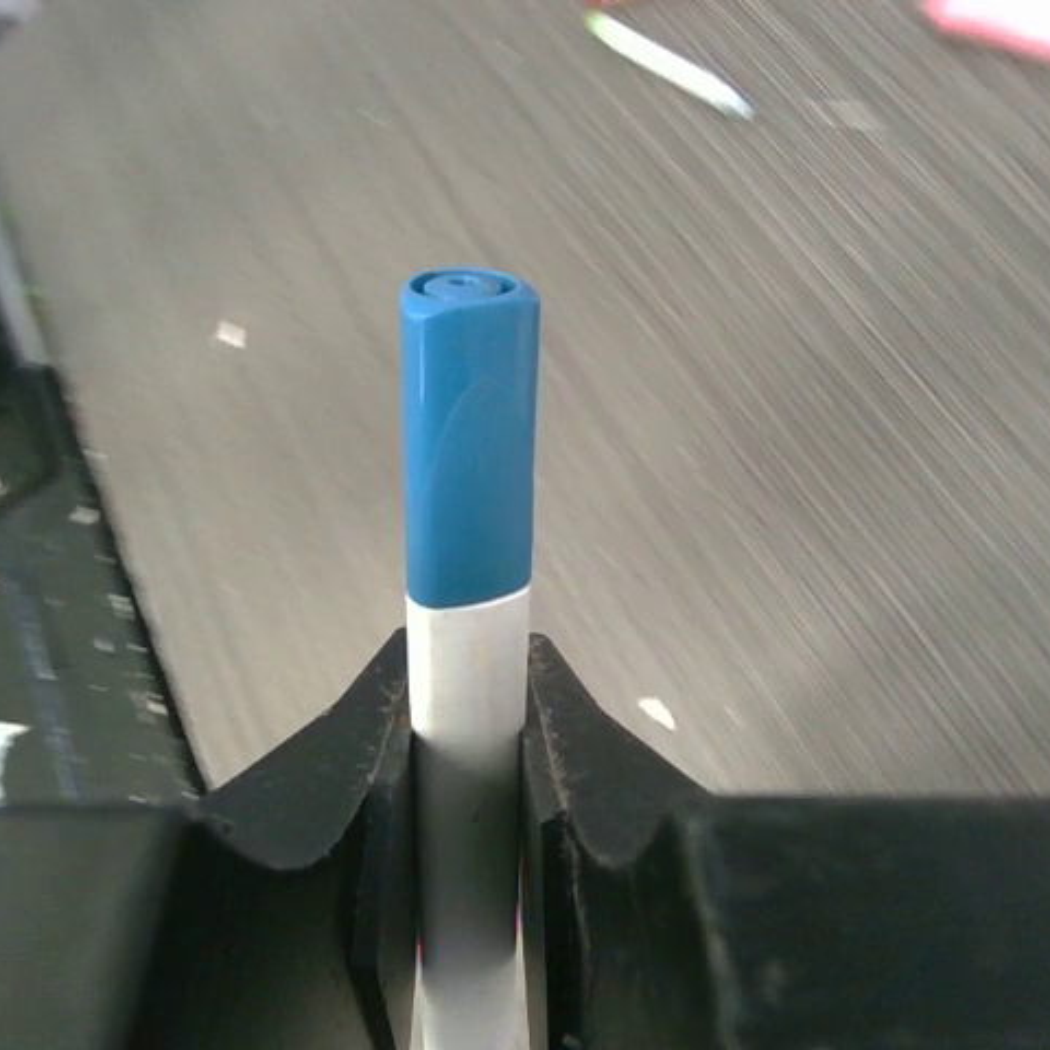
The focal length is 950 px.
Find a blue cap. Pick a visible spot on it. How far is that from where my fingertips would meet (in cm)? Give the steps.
Where the fingertips would meet: at (465, 651), depth ≈ 14.9 cm
Blue cap: at (467, 307), depth ≈ 8.3 cm
Forward = object depth - fingertip depth = 8.3 - 14.9 = -6.6 cm
Right of the fingertips ≈ 0.1 cm
Down from the fingertips ≈ -3.8 cm
Straight-line distance = sqrt(forward^2 + right^2 + down^2) = sqrt((-6.6)^2 + 0.1^2 + (-3.8)^2) = 7.6 cm
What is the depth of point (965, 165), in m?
0.342
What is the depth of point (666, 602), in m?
0.353
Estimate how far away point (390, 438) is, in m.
0.419
